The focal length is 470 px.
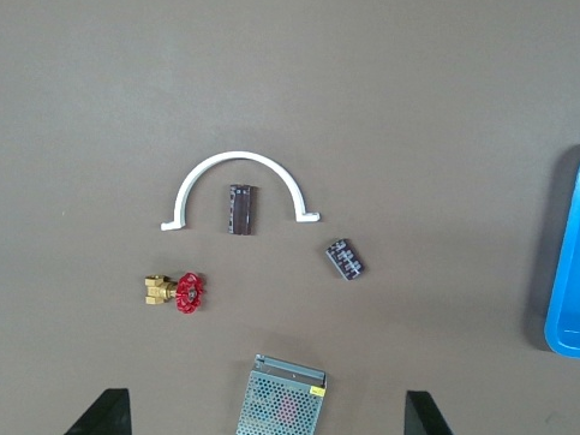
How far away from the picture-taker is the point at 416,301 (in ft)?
1.97

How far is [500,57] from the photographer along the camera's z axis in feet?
1.84

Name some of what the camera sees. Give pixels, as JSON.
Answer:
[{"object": "metal mesh box", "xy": [282, 412]}]

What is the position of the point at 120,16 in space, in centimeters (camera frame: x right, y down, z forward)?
(-21.0, -24.9, 59.0)

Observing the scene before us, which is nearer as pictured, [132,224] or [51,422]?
[132,224]

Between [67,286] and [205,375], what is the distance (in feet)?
0.74

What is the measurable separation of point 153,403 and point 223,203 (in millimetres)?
301

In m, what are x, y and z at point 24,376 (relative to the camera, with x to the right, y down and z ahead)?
(-0.379, 0.227, 0.654)

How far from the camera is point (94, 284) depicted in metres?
0.63

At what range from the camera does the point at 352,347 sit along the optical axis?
613 millimetres

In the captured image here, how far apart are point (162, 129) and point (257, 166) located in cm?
13.0

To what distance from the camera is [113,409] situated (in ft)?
0.44

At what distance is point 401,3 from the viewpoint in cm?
56.2

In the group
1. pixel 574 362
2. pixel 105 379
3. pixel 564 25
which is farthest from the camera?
pixel 105 379

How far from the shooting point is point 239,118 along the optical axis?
59.2cm

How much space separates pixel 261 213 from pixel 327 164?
4.14 inches

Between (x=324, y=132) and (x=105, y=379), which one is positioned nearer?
(x=324, y=132)

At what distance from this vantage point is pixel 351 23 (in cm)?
56.9
